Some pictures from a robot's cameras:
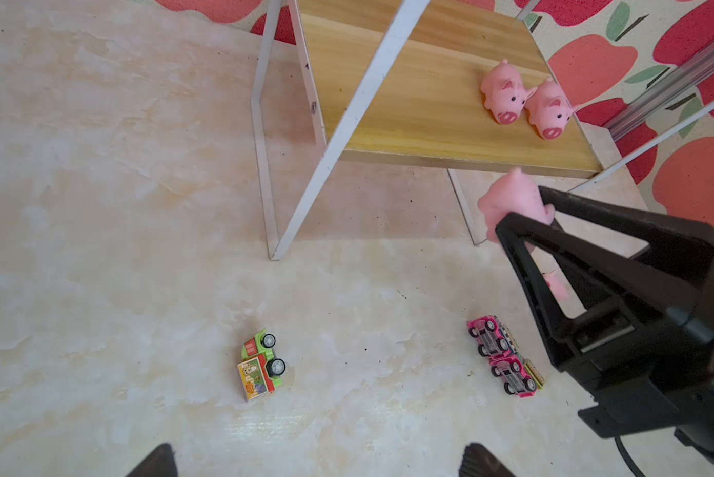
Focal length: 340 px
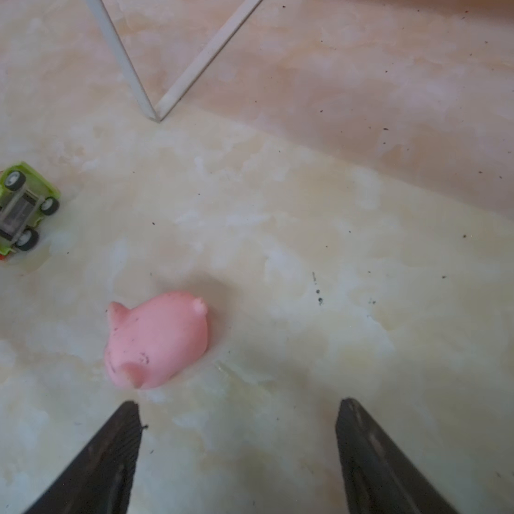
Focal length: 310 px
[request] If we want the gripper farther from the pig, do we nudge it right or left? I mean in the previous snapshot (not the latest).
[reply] Left
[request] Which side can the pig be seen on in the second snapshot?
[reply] Left
